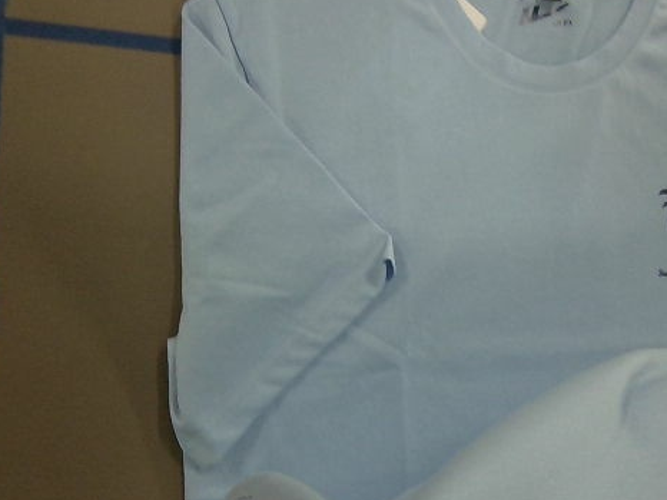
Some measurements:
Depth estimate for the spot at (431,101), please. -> 17.4 in
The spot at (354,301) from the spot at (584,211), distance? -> 7.0 in
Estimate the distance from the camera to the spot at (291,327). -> 16.3 in
